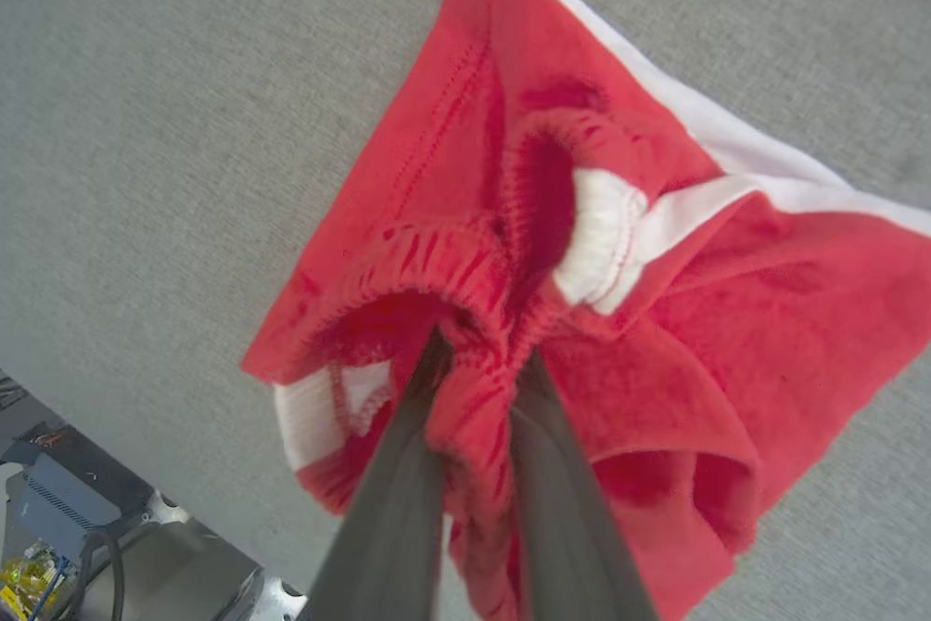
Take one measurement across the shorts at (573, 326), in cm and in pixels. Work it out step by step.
Real span ≈ 17.0 cm
Edge pixels: (344, 184), (807, 471)
Apparent span = √((807 − 344)² + (471 − 184)²) = 545 px
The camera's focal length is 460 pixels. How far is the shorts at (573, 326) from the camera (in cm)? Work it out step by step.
Distance from the camera = focal length × real span ÷ apparent span = 460 × 17.0 ÷ 545 = 14.3 cm
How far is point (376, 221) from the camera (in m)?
0.151
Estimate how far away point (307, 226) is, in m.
0.159
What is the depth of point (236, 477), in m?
0.189
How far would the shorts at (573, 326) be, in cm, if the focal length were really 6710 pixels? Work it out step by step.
Distance from the camera = focal length × real span ÷ apparent span = 6710 × 17.0 ÷ 545 = 209.3 cm
